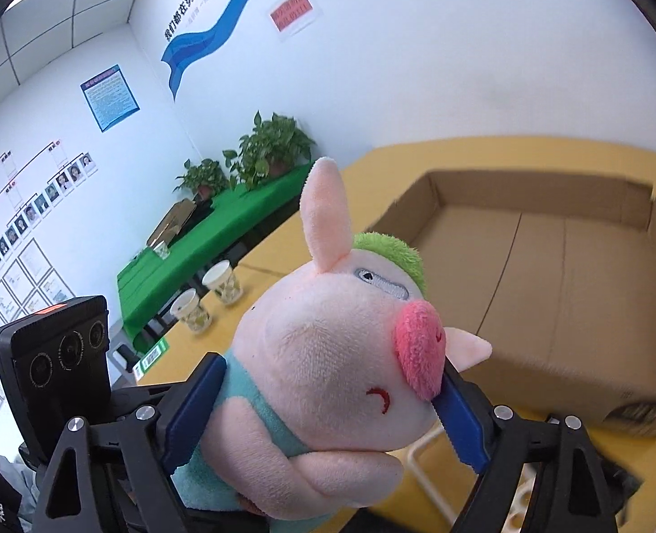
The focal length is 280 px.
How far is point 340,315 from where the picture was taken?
89mm

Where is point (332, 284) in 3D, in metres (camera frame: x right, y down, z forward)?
(0.002, 0.006, 0.099)

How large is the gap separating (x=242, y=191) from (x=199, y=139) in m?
0.922

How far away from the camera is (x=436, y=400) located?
91 millimetres

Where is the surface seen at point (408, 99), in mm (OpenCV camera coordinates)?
(299, -622, 870)

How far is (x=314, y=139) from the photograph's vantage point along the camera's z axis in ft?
4.254

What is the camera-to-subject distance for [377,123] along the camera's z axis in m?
1.029

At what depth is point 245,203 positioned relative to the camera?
4.124 feet

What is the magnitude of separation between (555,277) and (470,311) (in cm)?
13.0

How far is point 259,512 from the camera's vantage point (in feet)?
0.236

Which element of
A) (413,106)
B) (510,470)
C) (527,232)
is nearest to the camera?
(510,470)

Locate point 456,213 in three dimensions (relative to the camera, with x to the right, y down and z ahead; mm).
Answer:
(232, -97, 462)

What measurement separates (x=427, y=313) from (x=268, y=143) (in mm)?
1308

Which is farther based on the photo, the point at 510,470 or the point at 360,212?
the point at 360,212

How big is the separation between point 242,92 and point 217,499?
173.7 centimetres

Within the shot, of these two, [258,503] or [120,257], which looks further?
[120,257]

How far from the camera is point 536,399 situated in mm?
173

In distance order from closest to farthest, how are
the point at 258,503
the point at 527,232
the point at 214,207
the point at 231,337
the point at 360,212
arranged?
the point at 258,503
the point at 527,232
the point at 231,337
the point at 360,212
the point at 214,207

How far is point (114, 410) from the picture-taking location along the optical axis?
113mm

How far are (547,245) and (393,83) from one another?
2.799ft

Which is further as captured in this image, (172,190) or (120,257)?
(172,190)

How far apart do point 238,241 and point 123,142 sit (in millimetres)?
1658

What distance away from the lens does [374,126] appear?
1.048m
